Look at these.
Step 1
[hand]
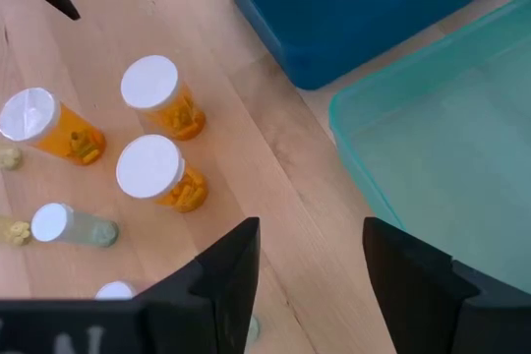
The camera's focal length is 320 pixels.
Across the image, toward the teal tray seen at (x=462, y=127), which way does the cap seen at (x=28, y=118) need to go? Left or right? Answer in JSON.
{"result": "right"}
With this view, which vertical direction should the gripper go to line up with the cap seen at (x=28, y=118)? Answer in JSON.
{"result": "up"}
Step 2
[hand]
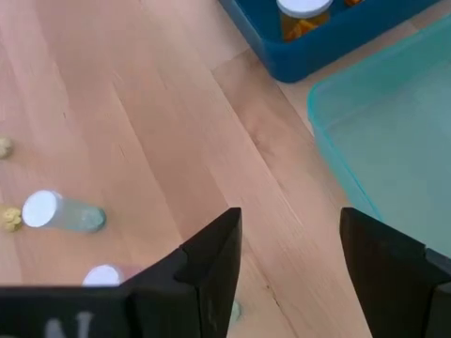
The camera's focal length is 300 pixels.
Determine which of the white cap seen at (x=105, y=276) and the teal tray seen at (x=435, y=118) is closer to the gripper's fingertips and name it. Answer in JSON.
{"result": "white cap"}
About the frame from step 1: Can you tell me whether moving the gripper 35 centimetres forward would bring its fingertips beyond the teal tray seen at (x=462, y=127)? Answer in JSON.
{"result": true}
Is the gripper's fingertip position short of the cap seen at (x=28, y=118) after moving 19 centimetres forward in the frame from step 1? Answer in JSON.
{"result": false}
